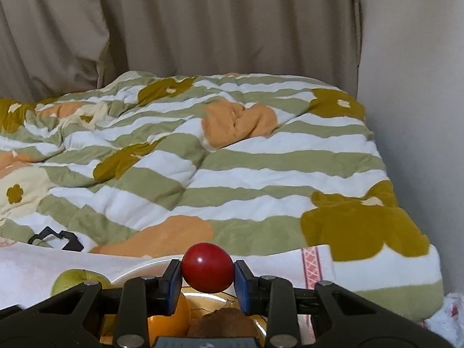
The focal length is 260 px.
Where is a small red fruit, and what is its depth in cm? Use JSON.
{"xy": [208, 272], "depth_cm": 12.8}
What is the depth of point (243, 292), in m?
0.108
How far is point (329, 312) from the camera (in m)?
0.069
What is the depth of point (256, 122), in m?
0.703
